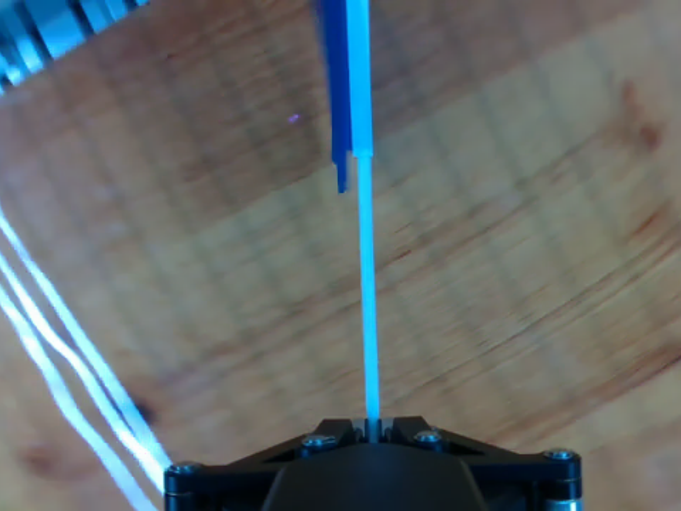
Prompt: Let me know the depth of the spot at pixel (x=134, y=256). Use centimetres. Just the number.
Response: 52

Prompt: Depth order question: does the spot at pixel (x=125, y=257) come after the spot at pixel (x=674, y=280) going away from the camera?
Response: yes

Prompt: Of the spot at pixel (x=673, y=486) and the spot at pixel (x=63, y=179), which one is farther from the camera?
Response: spot at pixel (x=63, y=179)

Prompt: For this image, is the spot at pixel (x=288, y=376) less than 92 centimetres away from the camera?
Response: yes

Prompt: From the spot at pixel (x=674, y=280), how far is the spot at pixel (x=288, y=376)? Use centimetres. Just the number.
Response: 29

Prompt: What depth does the camera see the spot at pixel (x=178, y=284) at? Use centimetres. Just the number.
Response: 51

